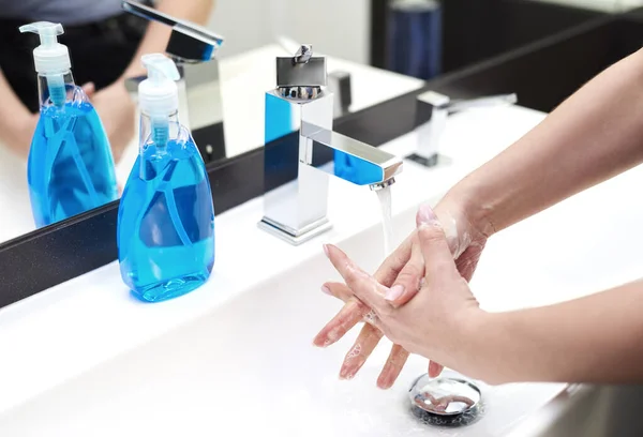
Does the pump dispenser nozzle at (159, 93) fit in 7 centimetres of space side to side?
Yes.
How far is the blue soap dispenser bottle at (164, 197) located from the metal drain cover at (445, 400)?
30.1 centimetres.
What does the blue soap dispenser bottle at (164, 197) measure across?
7.4 centimetres.
What depth would a depth sensor at the camera report for the pump dispenser nozzle at (159, 93)?
93.2 centimetres.
What length does the pump dispenser nozzle at (159, 93) have?
7.2 centimetres.
What is the distance between the camera and the blue soap dispenser bottle at (164, 197)?
96.8 centimetres.
